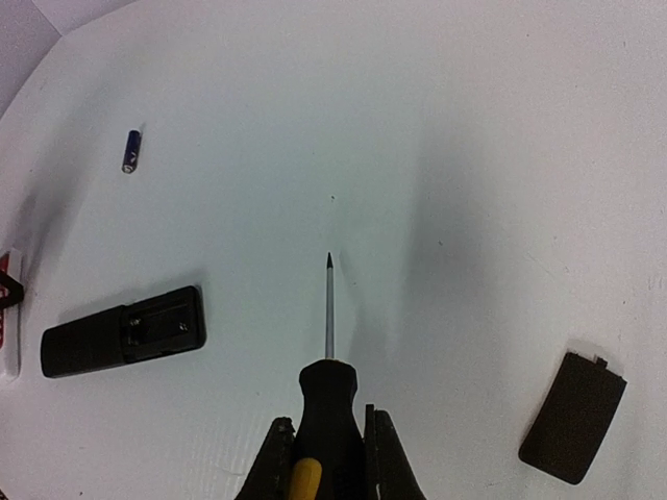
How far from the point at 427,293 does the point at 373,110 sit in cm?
12.8

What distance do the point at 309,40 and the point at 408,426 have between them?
11.79 inches

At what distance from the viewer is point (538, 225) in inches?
6.75

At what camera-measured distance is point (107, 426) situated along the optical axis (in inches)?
7.28

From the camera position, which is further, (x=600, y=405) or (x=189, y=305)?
(x=189, y=305)

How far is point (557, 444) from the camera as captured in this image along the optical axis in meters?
0.127

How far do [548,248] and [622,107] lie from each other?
141mm

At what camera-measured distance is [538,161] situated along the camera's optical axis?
185 millimetres

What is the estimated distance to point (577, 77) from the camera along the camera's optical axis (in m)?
0.201

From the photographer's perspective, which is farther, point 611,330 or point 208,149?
point 208,149

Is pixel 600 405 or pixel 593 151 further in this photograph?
pixel 593 151

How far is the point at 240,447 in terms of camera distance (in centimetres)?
16.5

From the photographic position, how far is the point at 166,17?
1.274ft

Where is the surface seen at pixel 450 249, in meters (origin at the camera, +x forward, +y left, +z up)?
(0.179, -0.065, 0.001)

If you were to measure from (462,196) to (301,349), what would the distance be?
4.72 inches

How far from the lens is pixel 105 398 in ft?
0.634

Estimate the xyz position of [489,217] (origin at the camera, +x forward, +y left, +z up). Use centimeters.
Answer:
(18.0, -8.8, 1.8)

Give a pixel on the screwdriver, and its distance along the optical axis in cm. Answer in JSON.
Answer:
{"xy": [330, 400], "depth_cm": 9.1}
